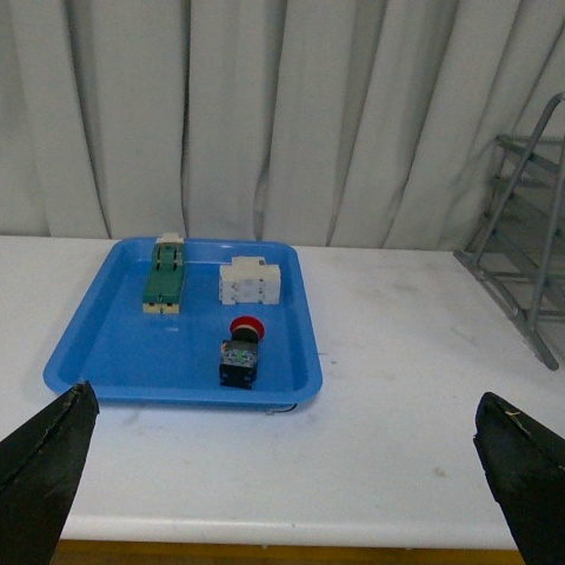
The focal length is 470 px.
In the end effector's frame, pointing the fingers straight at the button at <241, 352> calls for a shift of 0.3 centimeters left and 22.1 centimeters down.
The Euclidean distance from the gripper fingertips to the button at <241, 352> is 37.2 centimeters.
